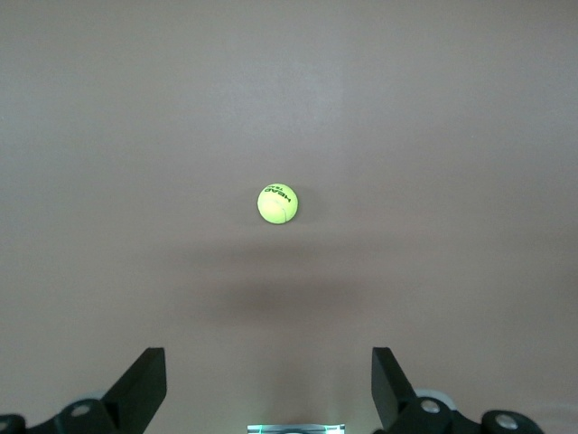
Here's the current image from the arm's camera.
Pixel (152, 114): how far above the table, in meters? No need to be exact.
0.00
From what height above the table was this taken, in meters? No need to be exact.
0.61
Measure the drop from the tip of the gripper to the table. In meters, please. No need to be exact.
0.46
